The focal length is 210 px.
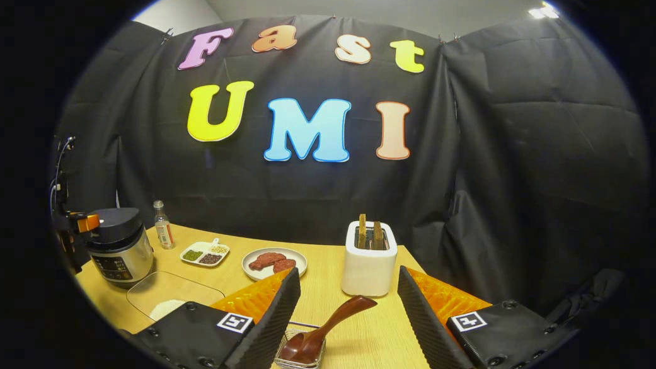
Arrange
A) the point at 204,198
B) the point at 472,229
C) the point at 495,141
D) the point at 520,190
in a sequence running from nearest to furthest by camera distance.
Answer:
the point at 520,190 < the point at 495,141 < the point at 472,229 < the point at 204,198

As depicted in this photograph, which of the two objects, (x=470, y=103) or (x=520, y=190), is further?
(x=470, y=103)

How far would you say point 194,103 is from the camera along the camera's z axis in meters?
0.78

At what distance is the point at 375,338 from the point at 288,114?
0.96 m

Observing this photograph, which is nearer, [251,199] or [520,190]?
[520,190]

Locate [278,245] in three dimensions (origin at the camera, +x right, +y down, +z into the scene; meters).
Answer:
(-0.196, 0.264, 0.736)

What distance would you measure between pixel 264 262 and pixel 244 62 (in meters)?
1.06

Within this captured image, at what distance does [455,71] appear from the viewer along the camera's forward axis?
841mm

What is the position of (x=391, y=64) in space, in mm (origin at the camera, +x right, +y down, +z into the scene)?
(331, -768, 906)

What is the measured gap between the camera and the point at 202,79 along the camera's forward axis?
781 mm

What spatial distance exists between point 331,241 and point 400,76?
106.7 centimetres

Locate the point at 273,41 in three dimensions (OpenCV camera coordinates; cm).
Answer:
(-32.5, -88.5, 81.5)

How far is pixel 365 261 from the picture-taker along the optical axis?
42.2 centimetres

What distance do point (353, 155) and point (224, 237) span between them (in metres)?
0.72

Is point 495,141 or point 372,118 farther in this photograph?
point 372,118

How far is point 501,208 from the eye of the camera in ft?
1.98

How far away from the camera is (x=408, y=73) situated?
921 millimetres

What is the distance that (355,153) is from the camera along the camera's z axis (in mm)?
924

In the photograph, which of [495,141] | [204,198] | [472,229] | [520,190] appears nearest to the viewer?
[520,190]

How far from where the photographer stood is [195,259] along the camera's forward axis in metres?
0.54

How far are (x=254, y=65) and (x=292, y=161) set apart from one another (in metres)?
0.62

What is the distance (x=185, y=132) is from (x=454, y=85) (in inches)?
58.14

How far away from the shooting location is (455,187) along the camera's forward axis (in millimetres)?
897
